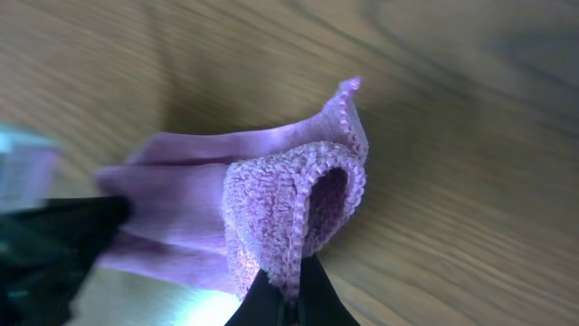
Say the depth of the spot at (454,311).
about 20.8 cm
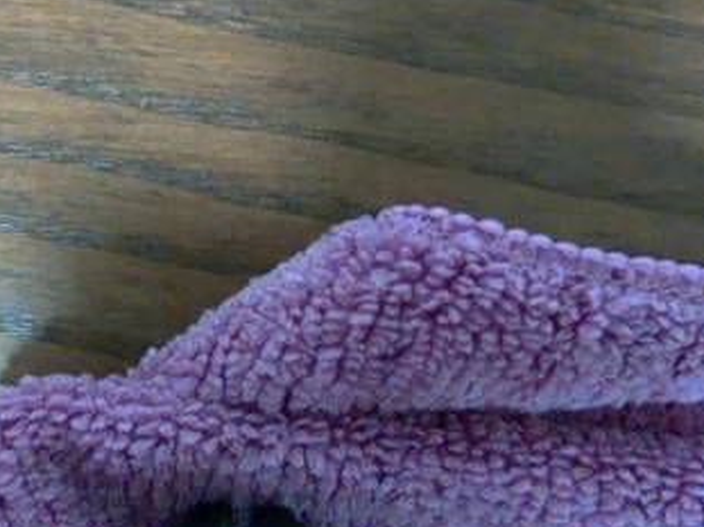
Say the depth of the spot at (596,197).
about 10.7 cm
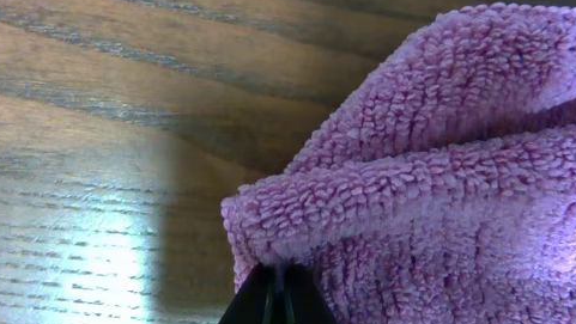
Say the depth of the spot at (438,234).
about 9.0 cm
